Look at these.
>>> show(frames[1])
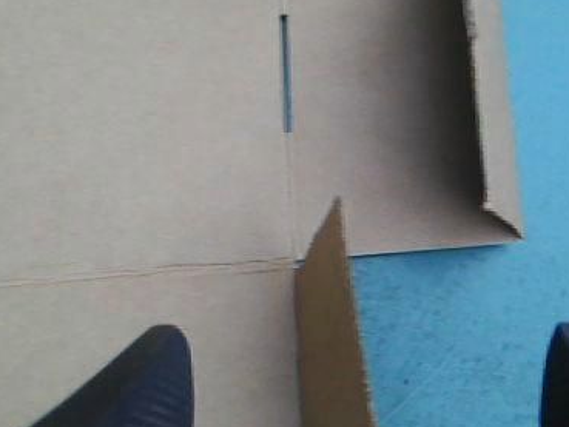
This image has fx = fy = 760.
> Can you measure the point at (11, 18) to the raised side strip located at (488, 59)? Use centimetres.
22.3 cm.
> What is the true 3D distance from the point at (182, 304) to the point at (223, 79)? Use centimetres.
10.8 cm.
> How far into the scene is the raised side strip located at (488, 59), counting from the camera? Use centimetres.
32.6 cm.
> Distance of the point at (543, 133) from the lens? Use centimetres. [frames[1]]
36.4 cm.
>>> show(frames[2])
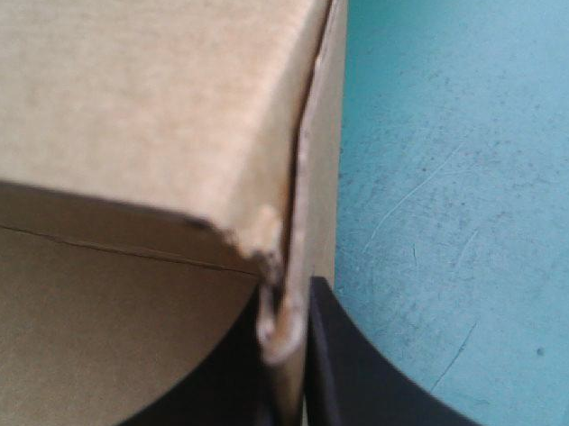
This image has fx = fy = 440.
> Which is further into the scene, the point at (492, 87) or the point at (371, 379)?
The point at (492, 87).
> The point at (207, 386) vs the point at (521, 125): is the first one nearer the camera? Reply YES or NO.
YES.
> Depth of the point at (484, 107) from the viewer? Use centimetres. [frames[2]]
29.2 cm.
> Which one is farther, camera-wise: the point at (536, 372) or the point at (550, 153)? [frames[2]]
The point at (550, 153).
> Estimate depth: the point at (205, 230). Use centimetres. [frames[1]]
35.3 cm.
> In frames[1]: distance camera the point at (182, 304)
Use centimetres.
34.7 cm.
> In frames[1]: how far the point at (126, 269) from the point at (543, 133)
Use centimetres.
20.8 cm.
